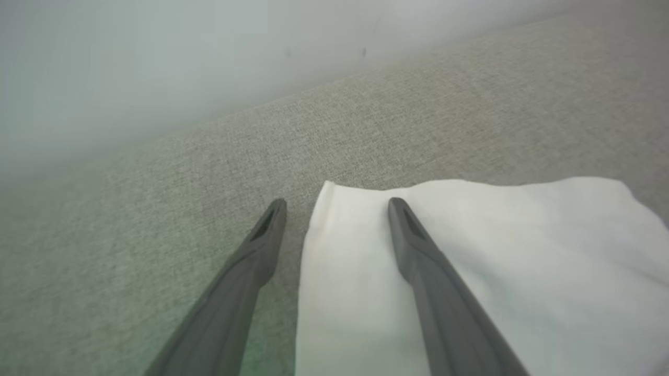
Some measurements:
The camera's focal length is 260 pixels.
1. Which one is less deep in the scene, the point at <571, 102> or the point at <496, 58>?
The point at <571, 102>
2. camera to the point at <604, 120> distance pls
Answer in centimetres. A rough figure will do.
Roughly 12 cm
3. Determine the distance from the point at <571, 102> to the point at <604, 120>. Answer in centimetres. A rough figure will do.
Roughly 2 cm
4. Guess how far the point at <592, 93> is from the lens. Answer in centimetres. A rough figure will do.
Roughly 13 cm
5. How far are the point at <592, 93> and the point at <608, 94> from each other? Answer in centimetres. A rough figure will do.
Roughly 1 cm
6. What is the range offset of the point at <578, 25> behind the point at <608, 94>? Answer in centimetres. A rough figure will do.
Roughly 3 cm
